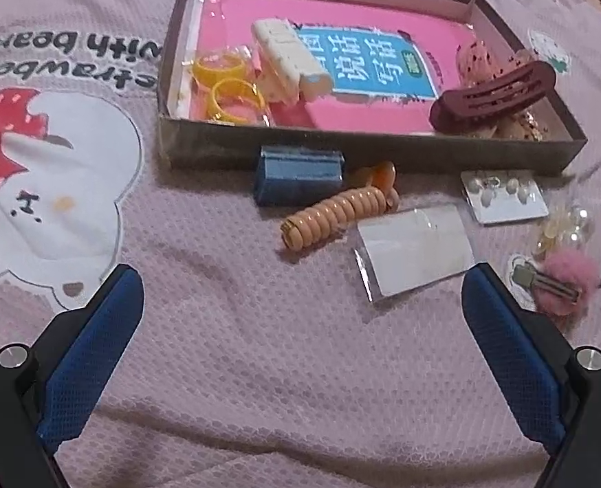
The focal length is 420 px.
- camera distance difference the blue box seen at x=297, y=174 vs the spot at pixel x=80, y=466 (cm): 6.9
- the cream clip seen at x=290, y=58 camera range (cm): 24.1
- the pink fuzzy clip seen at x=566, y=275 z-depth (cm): 20.3
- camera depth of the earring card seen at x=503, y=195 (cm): 26.1
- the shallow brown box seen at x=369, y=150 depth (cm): 23.2
